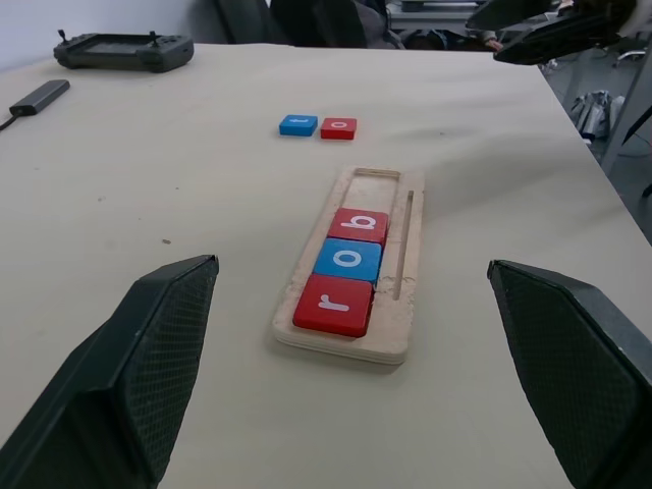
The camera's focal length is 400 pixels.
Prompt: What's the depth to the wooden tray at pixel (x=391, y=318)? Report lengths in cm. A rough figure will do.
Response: 19 cm

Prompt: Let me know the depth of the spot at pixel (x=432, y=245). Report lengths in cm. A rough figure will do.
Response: 25 cm

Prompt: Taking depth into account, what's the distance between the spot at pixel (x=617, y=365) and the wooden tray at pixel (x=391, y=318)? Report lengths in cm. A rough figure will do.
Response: 13 cm

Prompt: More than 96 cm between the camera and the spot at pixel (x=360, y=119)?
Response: no

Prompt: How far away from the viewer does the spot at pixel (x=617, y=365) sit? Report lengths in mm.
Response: 61 mm

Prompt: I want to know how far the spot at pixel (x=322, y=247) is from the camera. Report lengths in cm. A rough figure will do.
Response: 23 cm

